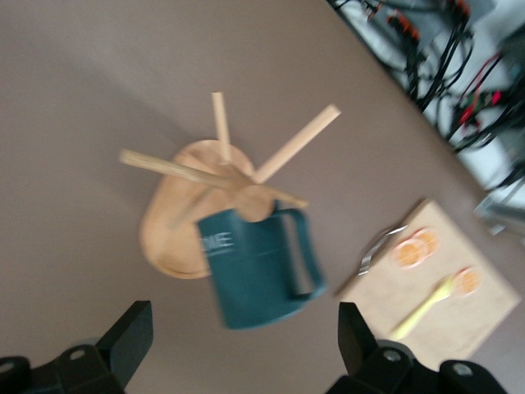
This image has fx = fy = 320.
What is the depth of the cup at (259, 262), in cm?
27.0
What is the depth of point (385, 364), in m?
0.10
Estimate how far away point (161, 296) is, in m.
0.50
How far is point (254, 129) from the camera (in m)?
0.48
